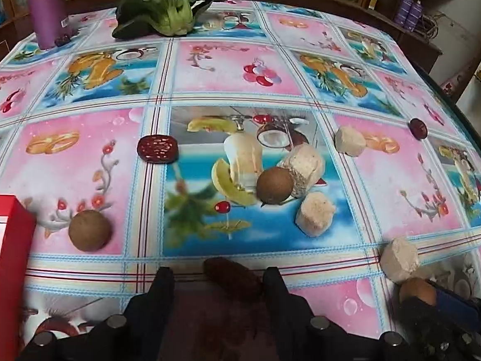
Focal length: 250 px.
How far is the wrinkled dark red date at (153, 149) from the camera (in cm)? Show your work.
Physical span: about 2.7 cm
Opposite edges: (136, 149), (178, 149)
Span in pixels = 178 - 136 = 42 px
Distance = focal length * physical span / span in pixels = 250 * 2.7 / 42 = 16.1 cm
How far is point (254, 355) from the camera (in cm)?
10.9
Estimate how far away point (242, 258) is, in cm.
13.6
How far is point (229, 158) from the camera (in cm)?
17.1
